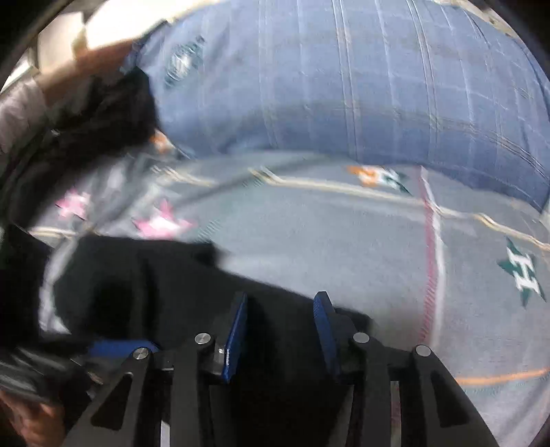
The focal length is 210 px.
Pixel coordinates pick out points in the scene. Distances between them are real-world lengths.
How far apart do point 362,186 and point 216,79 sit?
39.7cm

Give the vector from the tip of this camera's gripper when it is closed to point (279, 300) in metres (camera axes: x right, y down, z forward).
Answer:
(0.001, 0.002, 0.005)

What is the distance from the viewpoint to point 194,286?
15.0cm

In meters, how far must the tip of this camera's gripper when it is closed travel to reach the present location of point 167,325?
0.084

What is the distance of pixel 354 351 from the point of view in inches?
2.78

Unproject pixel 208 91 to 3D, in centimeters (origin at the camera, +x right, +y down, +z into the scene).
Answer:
(-15.6, -34.5, 38.0)

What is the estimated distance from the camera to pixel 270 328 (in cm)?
12.1

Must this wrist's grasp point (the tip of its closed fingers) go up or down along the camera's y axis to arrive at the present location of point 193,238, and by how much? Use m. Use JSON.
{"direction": "up", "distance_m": 0.039}

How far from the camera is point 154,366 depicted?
0.062 m

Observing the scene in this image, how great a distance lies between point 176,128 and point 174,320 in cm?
50.9

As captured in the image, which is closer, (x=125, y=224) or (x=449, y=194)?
(x=449, y=194)

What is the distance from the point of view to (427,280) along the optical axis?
0.148 metres

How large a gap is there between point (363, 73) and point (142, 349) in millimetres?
457

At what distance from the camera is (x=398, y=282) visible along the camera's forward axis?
15.3cm

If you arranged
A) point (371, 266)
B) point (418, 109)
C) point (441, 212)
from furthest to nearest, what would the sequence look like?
1. point (418, 109)
2. point (441, 212)
3. point (371, 266)

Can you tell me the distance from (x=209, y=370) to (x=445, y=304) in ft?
0.582

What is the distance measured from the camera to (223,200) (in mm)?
266

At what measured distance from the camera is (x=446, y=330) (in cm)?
11.4

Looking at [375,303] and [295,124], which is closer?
[375,303]

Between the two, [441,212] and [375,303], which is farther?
[441,212]

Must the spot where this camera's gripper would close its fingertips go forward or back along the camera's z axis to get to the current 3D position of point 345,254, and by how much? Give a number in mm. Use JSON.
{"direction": "forward", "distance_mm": 53}

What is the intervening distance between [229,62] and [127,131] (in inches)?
11.48

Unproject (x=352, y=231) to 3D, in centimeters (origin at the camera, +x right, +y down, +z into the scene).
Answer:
(7.5, -0.9, 20.1)

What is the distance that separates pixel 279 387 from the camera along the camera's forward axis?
9.7 centimetres

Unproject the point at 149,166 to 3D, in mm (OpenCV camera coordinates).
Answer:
(-300, -175, 414)

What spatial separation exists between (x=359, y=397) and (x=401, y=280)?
5.20 inches

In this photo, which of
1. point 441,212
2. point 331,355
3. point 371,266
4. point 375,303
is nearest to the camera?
point 331,355
